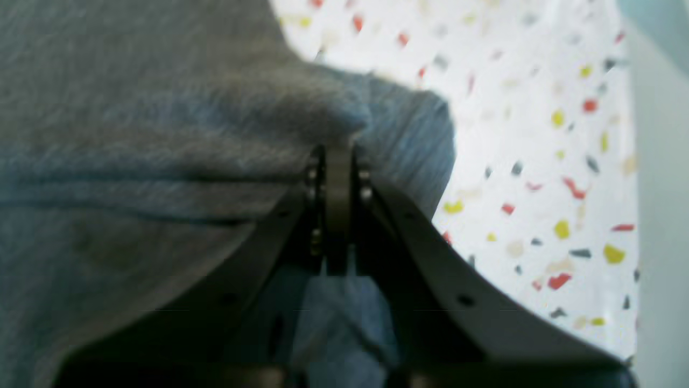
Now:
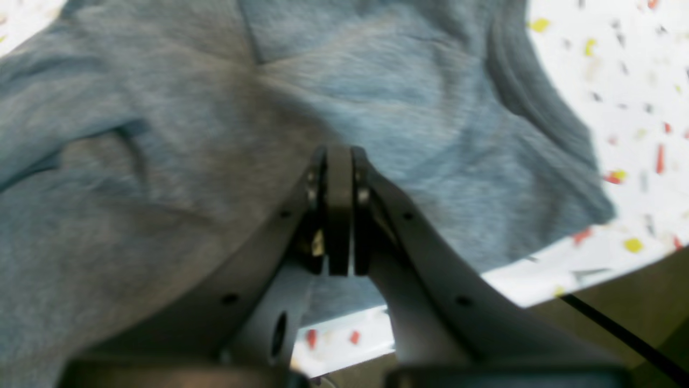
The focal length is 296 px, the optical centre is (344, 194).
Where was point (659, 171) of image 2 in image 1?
out of view
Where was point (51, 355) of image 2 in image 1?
out of view
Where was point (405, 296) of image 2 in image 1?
on the gripper
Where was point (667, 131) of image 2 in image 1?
out of view
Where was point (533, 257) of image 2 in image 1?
out of view
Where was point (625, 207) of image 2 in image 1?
out of view
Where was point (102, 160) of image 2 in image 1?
out of view
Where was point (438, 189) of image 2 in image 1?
out of view
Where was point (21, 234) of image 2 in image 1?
out of view
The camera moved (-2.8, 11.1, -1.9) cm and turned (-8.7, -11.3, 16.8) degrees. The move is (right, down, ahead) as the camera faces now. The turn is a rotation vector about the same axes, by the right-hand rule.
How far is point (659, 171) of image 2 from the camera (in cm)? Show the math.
Match in image 1: out of view, so can't triangulate
Depth ≈ 18.5 cm
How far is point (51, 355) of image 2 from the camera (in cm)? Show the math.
Match in image 1: out of view, so can't triangulate
Depth ≈ 18.1 cm
